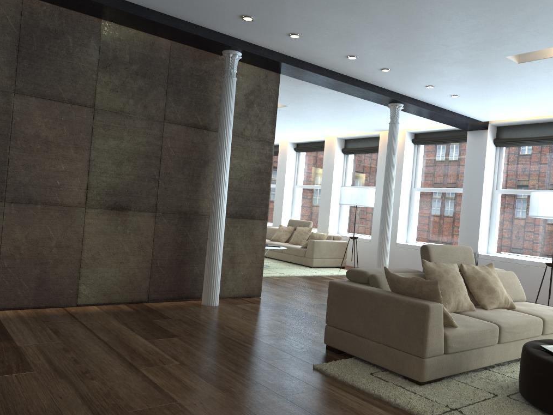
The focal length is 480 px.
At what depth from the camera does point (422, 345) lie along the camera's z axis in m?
3.34

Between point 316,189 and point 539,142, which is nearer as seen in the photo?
point 539,142

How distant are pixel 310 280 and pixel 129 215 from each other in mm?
3892

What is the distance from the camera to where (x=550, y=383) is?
2.99 meters

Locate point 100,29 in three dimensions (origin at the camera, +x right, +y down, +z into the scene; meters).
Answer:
(-1.77, -1.79, 4.87)

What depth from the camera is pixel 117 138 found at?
5.03 meters

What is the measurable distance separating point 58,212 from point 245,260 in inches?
90.5

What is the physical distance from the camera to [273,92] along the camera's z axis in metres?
6.22

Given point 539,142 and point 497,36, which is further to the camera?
point 539,142

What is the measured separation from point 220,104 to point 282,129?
5491 mm

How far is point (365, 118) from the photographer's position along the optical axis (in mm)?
9050

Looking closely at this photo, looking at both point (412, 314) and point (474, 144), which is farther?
point (474, 144)

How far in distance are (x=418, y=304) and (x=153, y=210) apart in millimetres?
3093

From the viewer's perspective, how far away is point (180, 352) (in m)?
3.69

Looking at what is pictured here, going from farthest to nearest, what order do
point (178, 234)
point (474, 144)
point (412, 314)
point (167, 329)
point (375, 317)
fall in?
point (474, 144) > point (178, 234) > point (167, 329) > point (375, 317) > point (412, 314)

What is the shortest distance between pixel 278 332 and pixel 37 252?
2.42 meters

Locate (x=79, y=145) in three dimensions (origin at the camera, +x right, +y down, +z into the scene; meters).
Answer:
(-1.96, -0.61, 4.80)

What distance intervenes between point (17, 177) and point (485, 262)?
7.36 metres

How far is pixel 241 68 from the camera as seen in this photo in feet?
19.4

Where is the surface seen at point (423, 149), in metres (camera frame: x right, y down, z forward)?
(3.07, -1.21, 10.10)

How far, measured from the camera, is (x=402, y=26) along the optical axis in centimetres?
462

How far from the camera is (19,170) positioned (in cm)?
449

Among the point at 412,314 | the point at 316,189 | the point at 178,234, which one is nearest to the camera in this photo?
the point at 412,314
